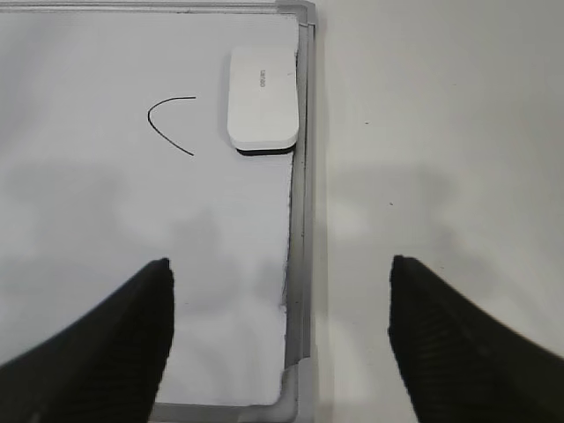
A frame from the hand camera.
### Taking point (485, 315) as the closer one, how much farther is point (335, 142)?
0.328m

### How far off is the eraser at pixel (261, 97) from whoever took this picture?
0.407m

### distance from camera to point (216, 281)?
0.329m

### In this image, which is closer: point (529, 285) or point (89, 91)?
point (529, 285)

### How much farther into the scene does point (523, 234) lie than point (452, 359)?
0.282m

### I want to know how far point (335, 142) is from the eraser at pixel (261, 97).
0.082m

